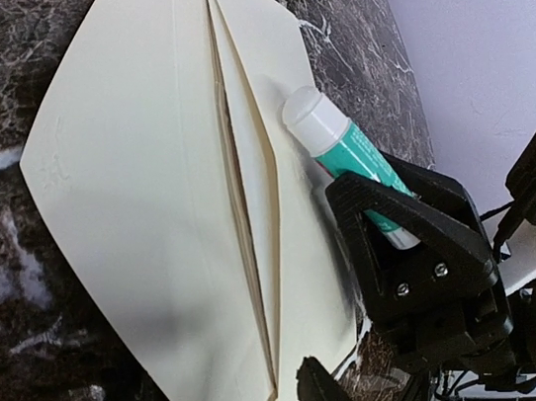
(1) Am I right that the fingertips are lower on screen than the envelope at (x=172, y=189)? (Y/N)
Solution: Y.
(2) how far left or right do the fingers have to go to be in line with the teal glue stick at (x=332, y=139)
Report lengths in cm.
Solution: To be in line with the teal glue stick at (x=332, y=139), the fingertips should slide 4.1 centimeters to the right.
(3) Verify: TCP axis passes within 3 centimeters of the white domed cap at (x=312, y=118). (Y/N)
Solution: N
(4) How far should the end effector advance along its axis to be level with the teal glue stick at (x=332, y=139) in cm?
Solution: The along-axis distance from the fingertips to the teal glue stick at (x=332, y=139) works out to 6.3 centimeters.
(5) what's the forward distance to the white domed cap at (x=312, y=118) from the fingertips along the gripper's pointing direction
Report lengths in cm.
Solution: The white domed cap at (x=312, y=118) lies ahead of the gripper tips, along the gripper axis, by 6.7 centimeters.
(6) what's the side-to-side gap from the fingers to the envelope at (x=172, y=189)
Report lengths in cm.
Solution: The lateral move that lines the hand up with the envelope at (x=172, y=189) is 2.0 centimeters to the left.
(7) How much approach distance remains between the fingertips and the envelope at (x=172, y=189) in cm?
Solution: Only counting the approach direction, the envelope at (x=172, y=189) is forward of the fingertip plane by 4.4 centimeters.
